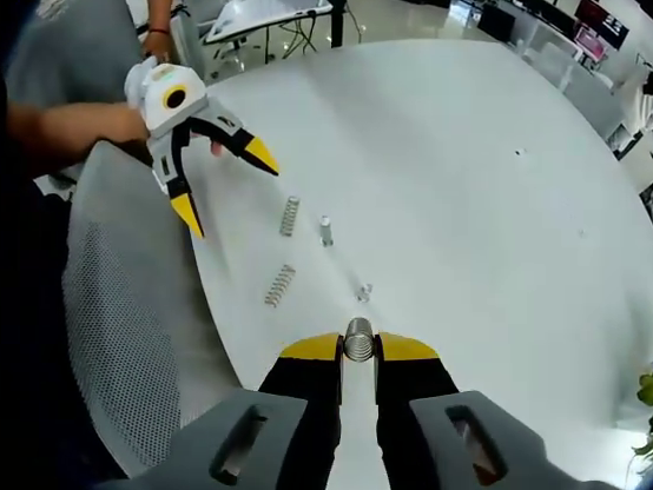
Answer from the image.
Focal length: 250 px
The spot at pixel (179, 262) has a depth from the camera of 318 millimetres.
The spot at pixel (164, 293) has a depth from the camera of 278 millimetres.
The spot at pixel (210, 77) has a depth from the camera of 1653 millimetres.
